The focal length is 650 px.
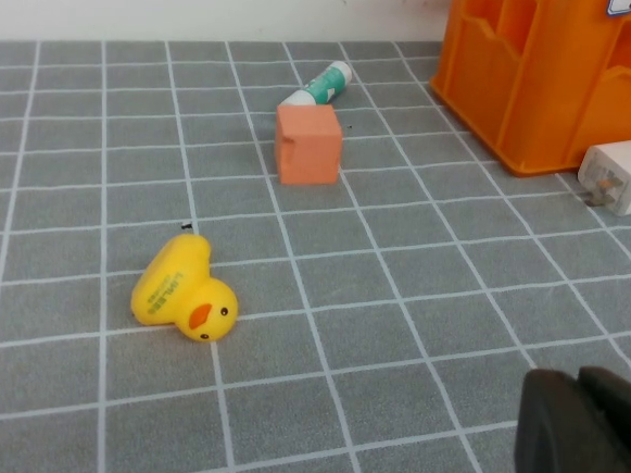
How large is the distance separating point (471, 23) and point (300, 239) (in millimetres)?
217

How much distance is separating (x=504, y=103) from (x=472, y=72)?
0.047 meters

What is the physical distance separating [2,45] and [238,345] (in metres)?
0.390

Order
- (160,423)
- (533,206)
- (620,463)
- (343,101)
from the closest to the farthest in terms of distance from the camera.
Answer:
1. (620,463)
2. (160,423)
3. (533,206)
4. (343,101)

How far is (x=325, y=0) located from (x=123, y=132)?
0.789ft

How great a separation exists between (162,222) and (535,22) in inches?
10.15

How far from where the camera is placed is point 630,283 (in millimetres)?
383

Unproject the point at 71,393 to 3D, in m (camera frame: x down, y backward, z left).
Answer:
(0.070, -0.293, 0.109)

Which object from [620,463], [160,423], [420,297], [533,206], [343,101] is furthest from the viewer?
[343,101]

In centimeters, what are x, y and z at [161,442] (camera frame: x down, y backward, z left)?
(8.7, -27.7, 6.5)

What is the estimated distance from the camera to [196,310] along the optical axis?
0.301m

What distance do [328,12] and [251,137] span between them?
0.196 metres

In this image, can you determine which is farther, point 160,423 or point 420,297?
point 420,297

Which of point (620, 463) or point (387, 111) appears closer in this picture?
point (620, 463)

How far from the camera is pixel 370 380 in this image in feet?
1.022

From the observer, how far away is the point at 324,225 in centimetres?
40.2

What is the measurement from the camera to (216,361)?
31.3 cm

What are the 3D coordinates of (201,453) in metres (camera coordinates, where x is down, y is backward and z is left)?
(0.091, -0.274, 0.048)

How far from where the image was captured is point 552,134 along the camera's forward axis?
0.438 metres

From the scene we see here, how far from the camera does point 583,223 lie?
1.397 ft

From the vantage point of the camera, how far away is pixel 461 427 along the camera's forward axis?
29.5 cm

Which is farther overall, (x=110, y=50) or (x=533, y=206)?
(x=110, y=50)

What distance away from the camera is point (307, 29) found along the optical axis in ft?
2.014
